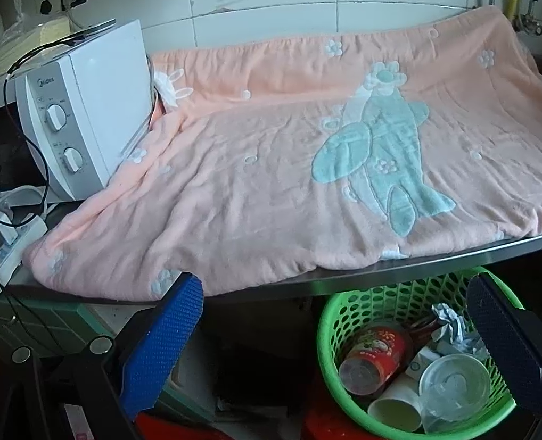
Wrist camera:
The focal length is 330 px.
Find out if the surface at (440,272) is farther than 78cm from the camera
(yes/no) No.
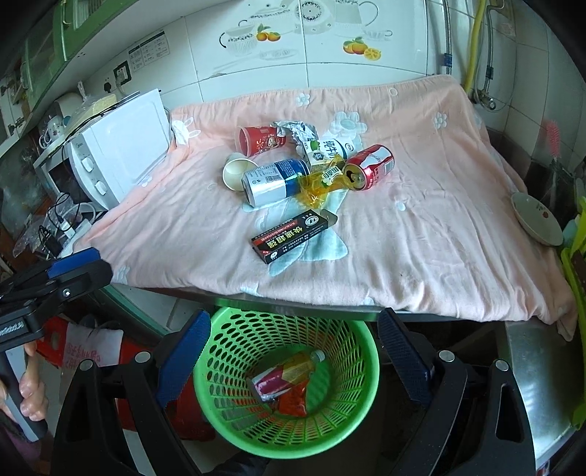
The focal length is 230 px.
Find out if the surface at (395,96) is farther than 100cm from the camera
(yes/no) No.
